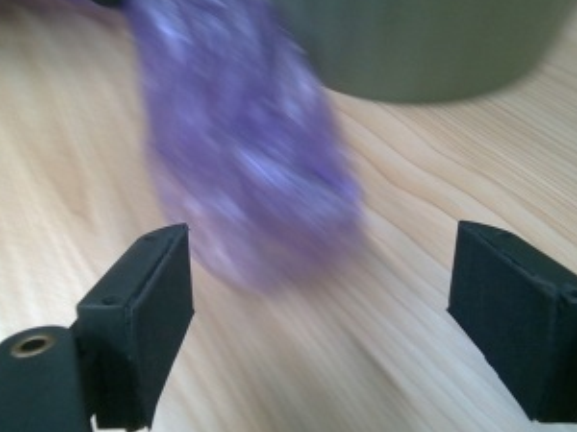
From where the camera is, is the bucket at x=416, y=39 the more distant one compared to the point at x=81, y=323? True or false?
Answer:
true
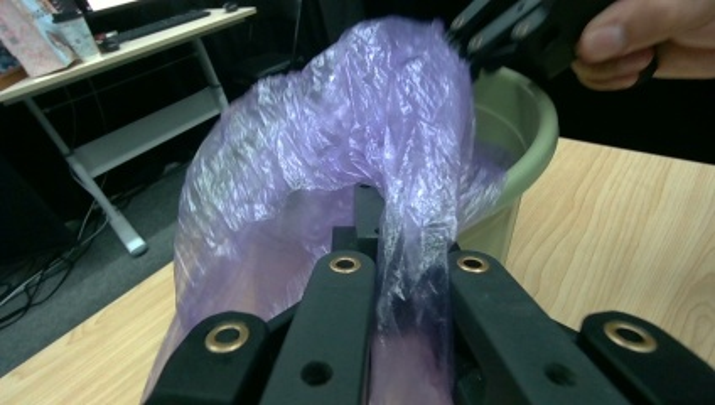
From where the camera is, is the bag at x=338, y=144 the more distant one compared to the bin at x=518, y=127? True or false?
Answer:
false
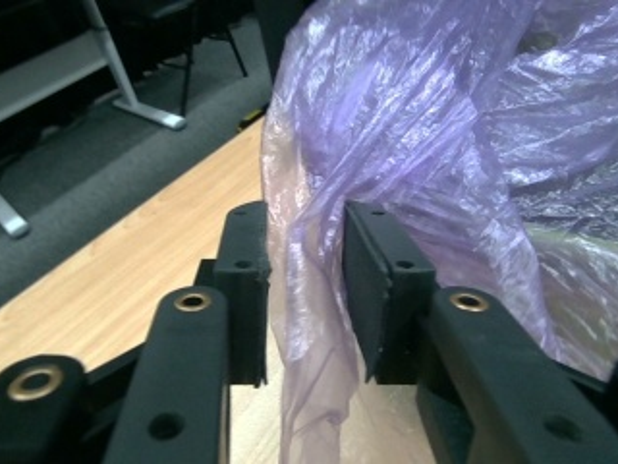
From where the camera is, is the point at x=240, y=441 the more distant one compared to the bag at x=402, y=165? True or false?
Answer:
true
